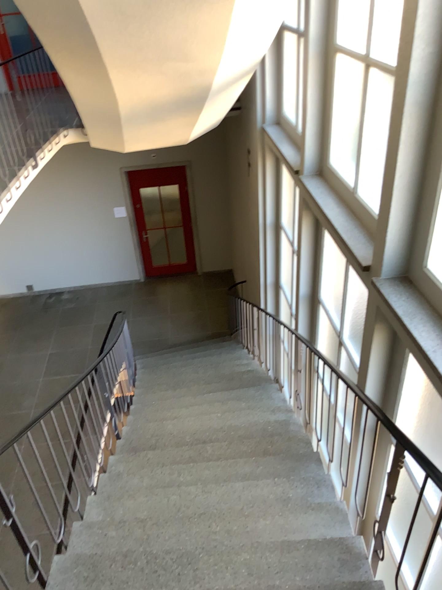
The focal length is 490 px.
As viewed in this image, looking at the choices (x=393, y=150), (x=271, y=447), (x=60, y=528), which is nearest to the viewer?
(x=393, y=150)

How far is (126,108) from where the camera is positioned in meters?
4.14

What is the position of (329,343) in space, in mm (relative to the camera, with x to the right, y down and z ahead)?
(969, 486, 4324)

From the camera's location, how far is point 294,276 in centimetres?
484

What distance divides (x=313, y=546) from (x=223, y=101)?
377cm

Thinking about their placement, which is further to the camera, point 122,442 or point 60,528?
point 122,442

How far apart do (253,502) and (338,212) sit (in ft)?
6.64

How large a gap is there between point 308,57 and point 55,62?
184 cm

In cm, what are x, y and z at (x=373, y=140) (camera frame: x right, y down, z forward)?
(95, -92, 303)

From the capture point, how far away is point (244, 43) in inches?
130

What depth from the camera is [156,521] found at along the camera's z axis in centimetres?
287

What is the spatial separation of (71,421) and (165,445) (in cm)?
108

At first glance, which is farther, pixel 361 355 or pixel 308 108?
pixel 308 108

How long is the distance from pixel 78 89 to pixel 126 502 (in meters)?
3.10

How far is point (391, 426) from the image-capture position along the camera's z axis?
2061 mm

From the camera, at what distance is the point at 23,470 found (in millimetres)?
2381

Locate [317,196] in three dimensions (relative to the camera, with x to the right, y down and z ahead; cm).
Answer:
(77, -73, 385)

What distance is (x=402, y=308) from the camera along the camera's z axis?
2.41m

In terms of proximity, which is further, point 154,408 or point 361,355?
point 154,408

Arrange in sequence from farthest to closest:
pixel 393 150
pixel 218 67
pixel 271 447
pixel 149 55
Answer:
pixel 271 447, pixel 218 67, pixel 149 55, pixel 393 150

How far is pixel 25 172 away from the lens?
4.57 metres

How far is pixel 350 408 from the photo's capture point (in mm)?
3139

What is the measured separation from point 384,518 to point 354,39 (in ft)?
9.10
